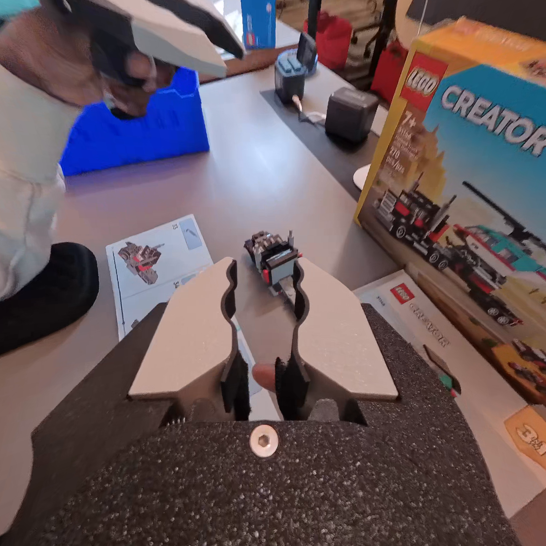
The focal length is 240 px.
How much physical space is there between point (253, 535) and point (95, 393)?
0.164ft

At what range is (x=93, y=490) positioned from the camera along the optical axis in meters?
0.042

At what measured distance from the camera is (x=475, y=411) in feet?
0.703

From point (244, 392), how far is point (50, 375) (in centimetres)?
20.6

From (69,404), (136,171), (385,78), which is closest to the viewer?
(69,404)

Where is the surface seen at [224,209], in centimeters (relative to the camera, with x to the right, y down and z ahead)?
(-7.3, -9.4, 35.8)

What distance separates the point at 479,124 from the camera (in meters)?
0.164

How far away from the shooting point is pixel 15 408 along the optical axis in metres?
0.229

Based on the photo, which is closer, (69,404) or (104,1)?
(69,404)

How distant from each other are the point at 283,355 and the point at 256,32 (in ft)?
2.334

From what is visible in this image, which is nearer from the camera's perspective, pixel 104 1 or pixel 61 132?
pixel 104 1

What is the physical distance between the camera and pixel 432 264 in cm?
24.7

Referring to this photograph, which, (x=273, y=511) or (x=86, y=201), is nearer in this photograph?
(x=273, y=511)

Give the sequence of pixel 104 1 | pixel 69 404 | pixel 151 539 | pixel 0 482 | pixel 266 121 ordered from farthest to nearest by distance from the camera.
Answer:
pixel 266 121
pixel 0 482
pixel 104 1
pixel 69 404
pixel 151 539

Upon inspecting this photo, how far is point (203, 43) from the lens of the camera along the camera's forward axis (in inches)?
5.94

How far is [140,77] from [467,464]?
0.855 feet

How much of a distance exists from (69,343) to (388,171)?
0.391m

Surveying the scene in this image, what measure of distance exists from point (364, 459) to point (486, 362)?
272 mm

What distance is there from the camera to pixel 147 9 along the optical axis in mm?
143

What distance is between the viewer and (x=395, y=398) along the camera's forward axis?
6.3cm

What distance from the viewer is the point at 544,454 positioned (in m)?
0.197

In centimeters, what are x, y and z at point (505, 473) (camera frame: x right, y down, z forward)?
(18.6, 16.1, 19.2)

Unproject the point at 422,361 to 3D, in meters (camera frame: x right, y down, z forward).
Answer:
(0.045, 0.027, 0.072)
